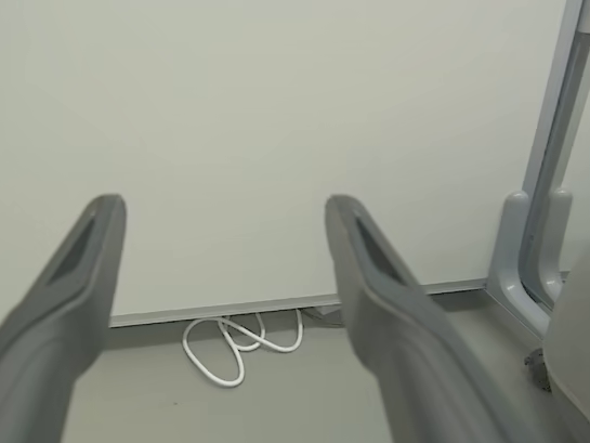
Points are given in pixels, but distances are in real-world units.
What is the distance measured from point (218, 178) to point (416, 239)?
13.56 inches

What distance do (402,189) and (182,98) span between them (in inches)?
14.31

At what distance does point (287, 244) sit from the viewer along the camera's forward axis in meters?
0.824

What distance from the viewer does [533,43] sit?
76.7 centimetres

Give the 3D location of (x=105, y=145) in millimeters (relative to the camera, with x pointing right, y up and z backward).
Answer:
(-250, 100, -677)

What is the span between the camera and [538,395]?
84.1 cm

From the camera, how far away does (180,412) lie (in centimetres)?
76.1

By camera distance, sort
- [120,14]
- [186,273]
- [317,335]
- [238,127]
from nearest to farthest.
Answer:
1. [120,14]
2. [238,127]
3. [186,273]
4. [317,335]

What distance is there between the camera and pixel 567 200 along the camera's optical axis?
3.014ft

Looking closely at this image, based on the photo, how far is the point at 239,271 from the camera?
82.6 cm

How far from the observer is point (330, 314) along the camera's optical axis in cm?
94.3

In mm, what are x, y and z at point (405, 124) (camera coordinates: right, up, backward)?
(159, 142, -776)

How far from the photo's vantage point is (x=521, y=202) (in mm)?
894

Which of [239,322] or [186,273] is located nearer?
[186,273]

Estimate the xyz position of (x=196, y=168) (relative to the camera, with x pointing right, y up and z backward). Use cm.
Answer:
(-13.6, 7.4, -72.5)

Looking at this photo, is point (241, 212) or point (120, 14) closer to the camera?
point (120, 14)

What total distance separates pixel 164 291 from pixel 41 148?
0.284 metres

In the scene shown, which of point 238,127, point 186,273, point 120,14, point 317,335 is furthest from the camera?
point 317,335

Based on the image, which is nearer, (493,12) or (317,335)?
(493,12)

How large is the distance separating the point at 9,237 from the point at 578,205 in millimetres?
905

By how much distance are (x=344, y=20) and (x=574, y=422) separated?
570 mm

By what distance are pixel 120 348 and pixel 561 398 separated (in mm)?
628

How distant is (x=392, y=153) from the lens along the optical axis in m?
0.794
